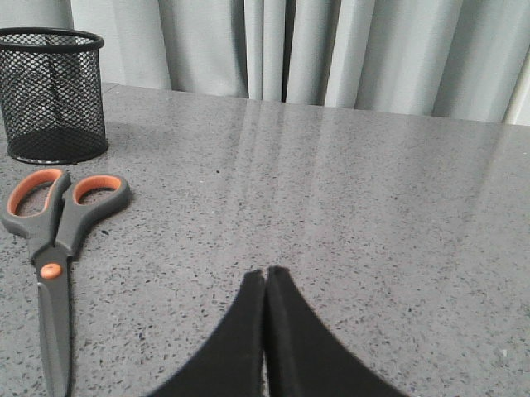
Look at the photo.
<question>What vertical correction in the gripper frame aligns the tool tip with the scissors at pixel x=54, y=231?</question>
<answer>down by 1.5 in</answer>
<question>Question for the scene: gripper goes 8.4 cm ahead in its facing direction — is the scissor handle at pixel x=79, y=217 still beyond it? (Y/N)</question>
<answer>Y</answer>
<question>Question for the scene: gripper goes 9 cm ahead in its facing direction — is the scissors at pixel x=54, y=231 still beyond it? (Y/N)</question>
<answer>Y</answer>
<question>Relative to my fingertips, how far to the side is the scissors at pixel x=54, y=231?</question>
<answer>left by 5.0 in</answer>
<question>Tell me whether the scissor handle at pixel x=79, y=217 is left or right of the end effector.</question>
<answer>left</answer>
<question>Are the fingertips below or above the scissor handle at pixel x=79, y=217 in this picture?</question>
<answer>below</answer>
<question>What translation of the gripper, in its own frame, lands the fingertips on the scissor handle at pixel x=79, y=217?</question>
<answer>left by 4.6 in / down by 1.4 in / forward by 5.4 in</answer>
